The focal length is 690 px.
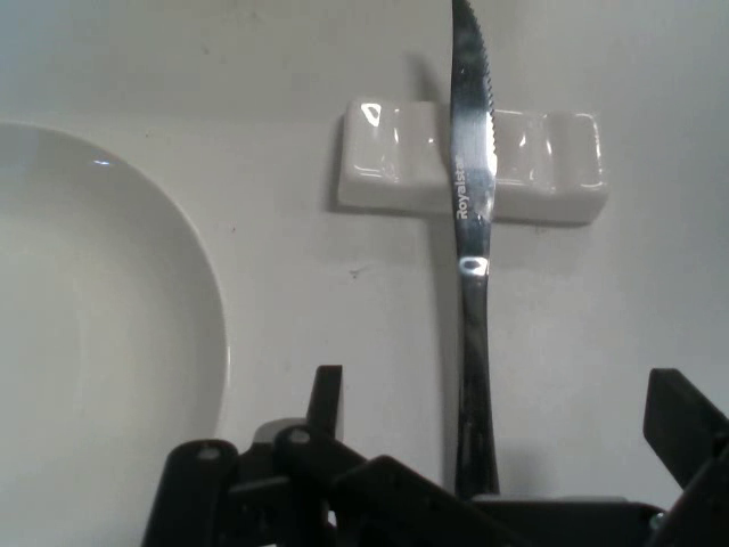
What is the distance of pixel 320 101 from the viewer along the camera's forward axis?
0.298 metres

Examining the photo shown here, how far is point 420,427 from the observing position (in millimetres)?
257

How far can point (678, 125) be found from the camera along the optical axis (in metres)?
0.304

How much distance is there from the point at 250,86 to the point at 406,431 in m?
0.160

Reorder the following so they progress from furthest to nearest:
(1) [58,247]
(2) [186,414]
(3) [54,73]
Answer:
(3) [54,73]
(1) [58,247]
(2) [186,414]

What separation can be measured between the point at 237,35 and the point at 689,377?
0.236 metres

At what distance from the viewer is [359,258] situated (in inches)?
10.91

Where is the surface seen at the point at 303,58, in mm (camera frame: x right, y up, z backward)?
(-27, 94, -305)

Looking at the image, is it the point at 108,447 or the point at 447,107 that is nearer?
the point at 108,447

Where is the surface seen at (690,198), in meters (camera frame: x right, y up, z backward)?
(0.137, 0.031, -0.293)

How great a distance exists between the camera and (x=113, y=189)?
262 millimetres

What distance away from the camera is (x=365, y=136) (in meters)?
0.272

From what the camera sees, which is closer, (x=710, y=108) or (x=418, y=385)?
(x=418, y=385)

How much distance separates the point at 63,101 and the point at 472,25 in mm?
171

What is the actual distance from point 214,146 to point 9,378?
0.389 ft

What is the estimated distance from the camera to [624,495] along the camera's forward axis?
254 mm

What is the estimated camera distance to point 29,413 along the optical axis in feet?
0.811

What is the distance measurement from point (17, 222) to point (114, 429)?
90 mm

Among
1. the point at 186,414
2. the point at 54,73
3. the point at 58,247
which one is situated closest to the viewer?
the point at 186,414

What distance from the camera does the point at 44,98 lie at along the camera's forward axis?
0.956 ft

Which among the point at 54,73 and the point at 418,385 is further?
the point at 54,73

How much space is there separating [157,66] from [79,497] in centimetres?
17.7

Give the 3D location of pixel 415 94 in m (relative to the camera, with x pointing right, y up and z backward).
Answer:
(0.022, 0.078, -0.302)
